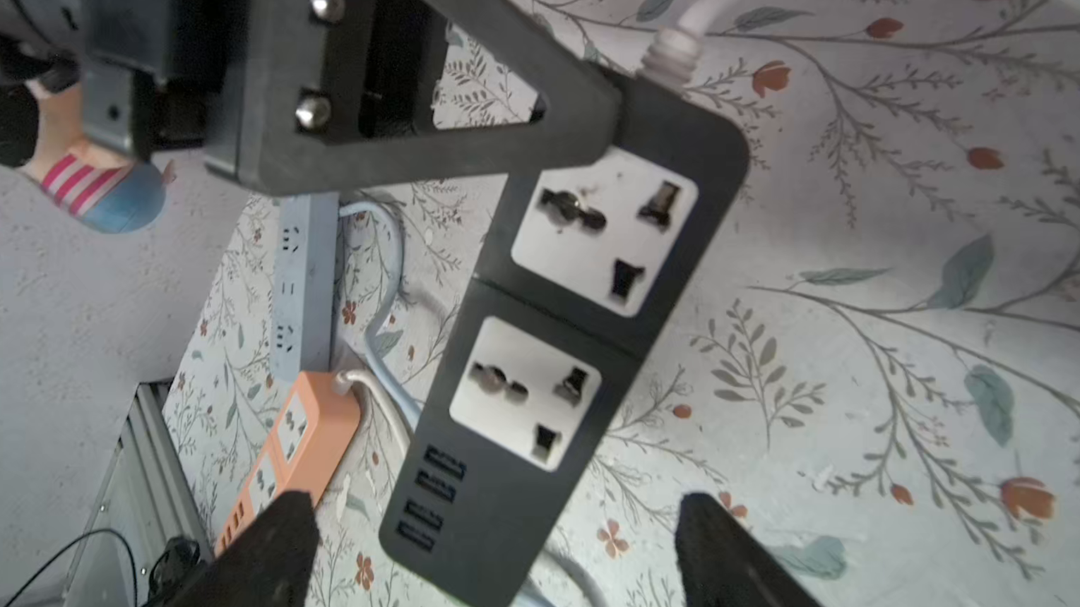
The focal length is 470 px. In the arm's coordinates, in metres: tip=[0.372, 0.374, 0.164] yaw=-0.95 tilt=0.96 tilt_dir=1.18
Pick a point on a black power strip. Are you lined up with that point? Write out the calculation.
Black power strip: pixel (564, 352)
Going straight down, the gripper lands at: (700, 467)
Offset right in the image ≈ 0.001 m
Offset up in the image ≈ 0.035 m
Image right, in the arm's axes = (cos(yaw), sin(yaw)) = (cos(-0.95), sin(-0.95)) = (0.582, -0.813)
Image up, in the arm's axes = (-sin(yaw), cos(yaw)) = (0.813, 0.582)
Move = offset right × image right + offset up × image up = 0.001 × (0.582, -0.813) + 0.035 × (0.813, 0.582) = (0.029, 0.020) m
Target = tip + move = (0.372, 0.374) + (0.029, 0.020) = (0.401, 0.394) m
Length of the move = √(0.029² + 0.020²) = 0.035 m
Lined up (within 0.02 m)? 0.035 ≥ 0.02, so no
